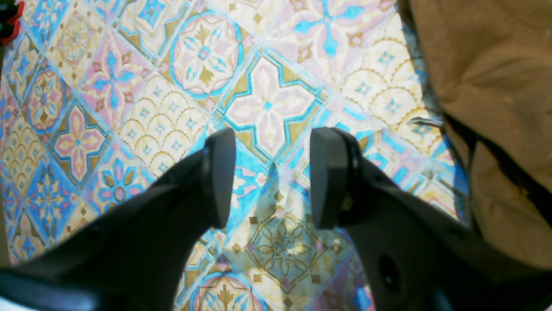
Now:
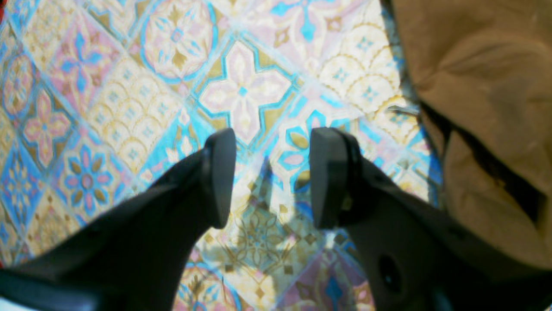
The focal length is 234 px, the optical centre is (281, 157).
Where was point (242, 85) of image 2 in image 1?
[267, 100]
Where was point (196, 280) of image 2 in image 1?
[225, 290]
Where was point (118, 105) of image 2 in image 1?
[149, 120]
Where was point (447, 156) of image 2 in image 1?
[474, 166]
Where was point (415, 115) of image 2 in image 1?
[439, 126]
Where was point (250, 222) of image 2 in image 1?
[277, 232]
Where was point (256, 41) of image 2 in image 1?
[280, 57]
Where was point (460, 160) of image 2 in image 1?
[487, 171]
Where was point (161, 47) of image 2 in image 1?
[189, 65]
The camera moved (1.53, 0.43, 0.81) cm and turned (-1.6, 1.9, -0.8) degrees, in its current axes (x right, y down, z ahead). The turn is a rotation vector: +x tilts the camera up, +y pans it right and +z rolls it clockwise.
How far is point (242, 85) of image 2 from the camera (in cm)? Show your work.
Match in image 1: (267, 100)
Lens distortion: small
Without the rotation = (267, 100) rotated by (1.6, -1.9, 0.8) degrees = (260, 93)
Parallax in x = 260 - 242 = 18 px
Pixels from centre = 260 - 281 = -21 px
Depth = (focal length * move right - pixels from centre * move ahead) / parallax = (234 * 1.53 - (-21) * 0.81) / 18 = (358.02 - (-17.01)) / 18 = 375.03 / 18 = 20.8 cm
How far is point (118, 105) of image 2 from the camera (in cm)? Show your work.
Match in image 1: (149, 120)
Lens distortion: small
Without the rotation = (149, 120) rotated by (1.6, -1.9, 0.8) degrees = (138, 111)
Parallax in x = 138 - 118 = 20 px
Pixels from centre = 138 - 281 = -143 px
Depth = (focal length * move right - pixels from centre * move ahead) / parallax = (234 * 1.53 - (-143) * 0.81) / 20 = (358.02 - (-115.83)) / 20 = 473.85 / 20 = 23.7 cm
